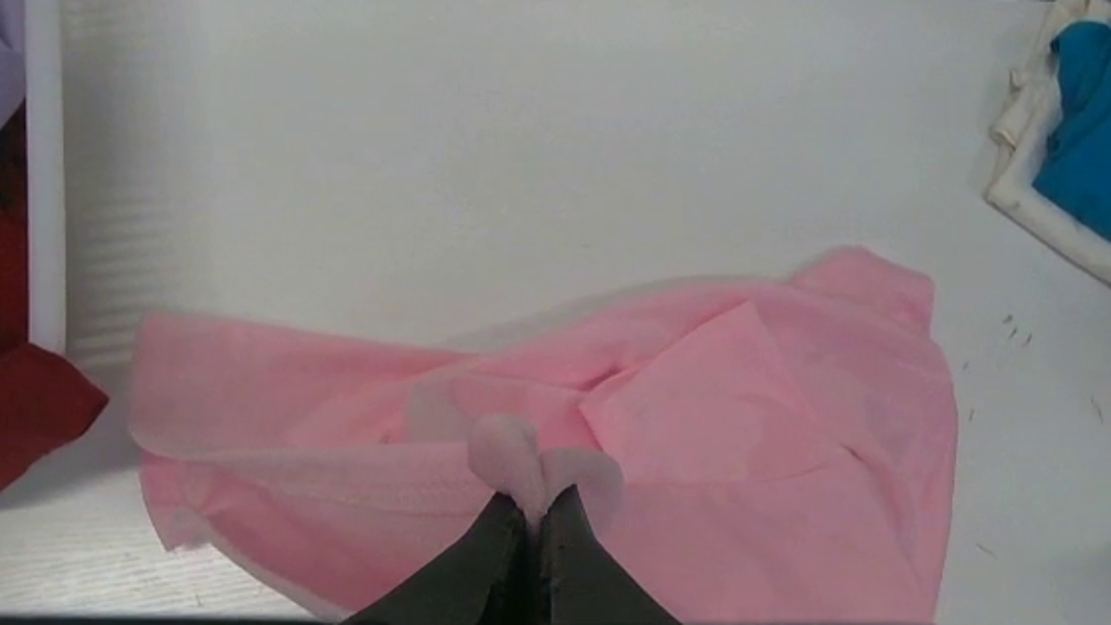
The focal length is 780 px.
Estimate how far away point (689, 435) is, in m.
0.500
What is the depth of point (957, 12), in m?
0.650
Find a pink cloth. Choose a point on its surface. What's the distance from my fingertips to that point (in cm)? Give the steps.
Where the fingertips would meet: at (539, 479), depth ≈ 14.9 cm
Pink cloth: at (772, 415), depth ≈ 51.9 cm
Forward = object depth - fingertip depth = 51.9 - 14.9 = 37.0 cm
Right of the fingertips ≈ 14.0 cm
Down from the fingertips ≈ -0.1 cm
Total distance = sqrt(forward^2 + right^2 + down^2) = sqrt(37.0^2 + 14.0^2 + (-0.1)^2) = 39.6 cm
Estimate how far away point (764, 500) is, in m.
0.504
